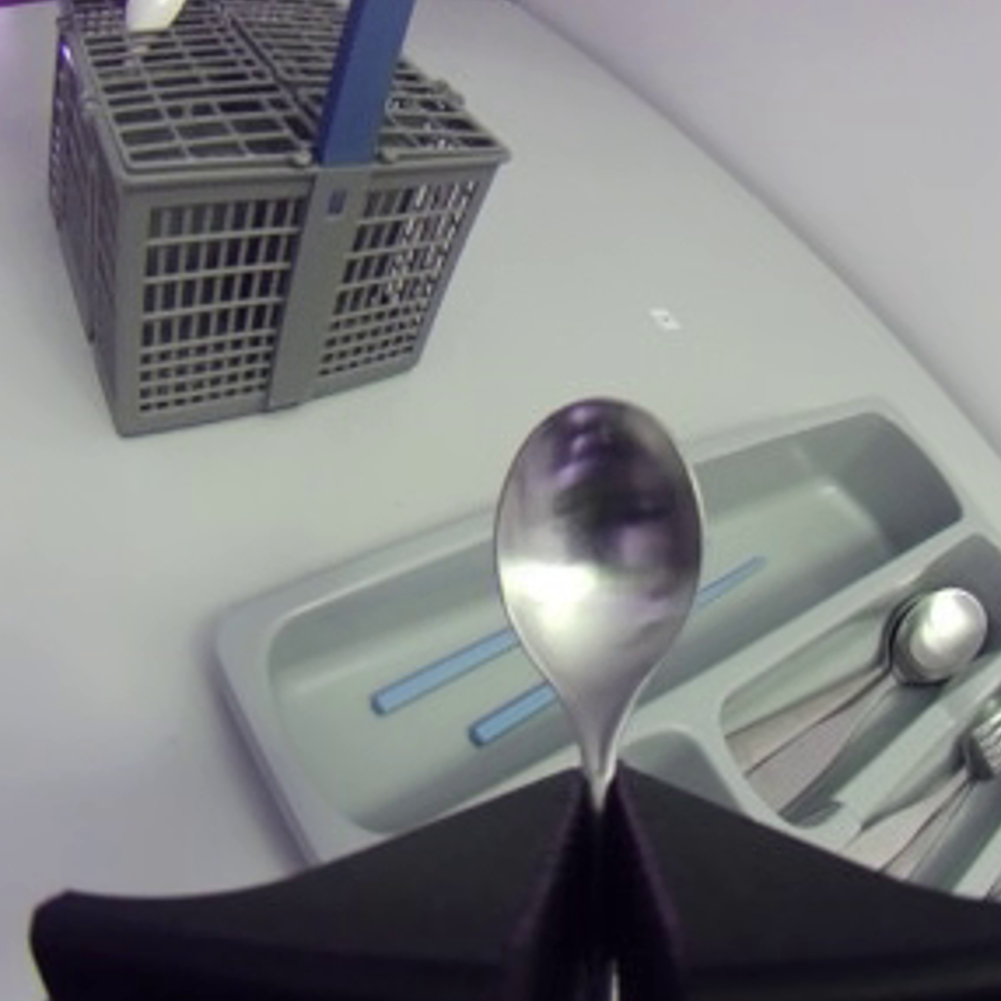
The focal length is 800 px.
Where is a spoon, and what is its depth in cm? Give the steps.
Position in the image: (600, 565)
Endpoints: (505, 603), (694, 603)
Size in pixels = 694 − 505 = 189 px
True size ≈ 2.4 cm
Distance from the camera = focal length × true size ÷ size in pixels = 800 × 2.4 ÷ 189 = 10.2 cm
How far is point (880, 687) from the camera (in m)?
0.354
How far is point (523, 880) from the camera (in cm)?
6.1
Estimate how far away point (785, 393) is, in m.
0.485
